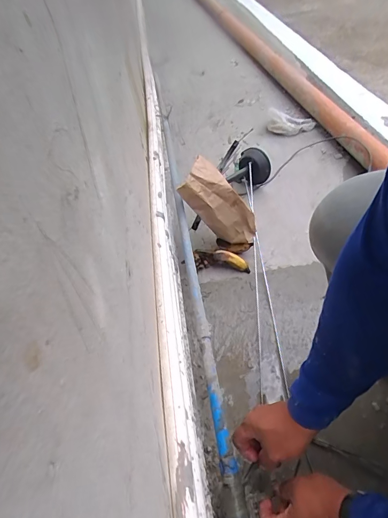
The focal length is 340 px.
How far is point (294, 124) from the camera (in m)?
1.38
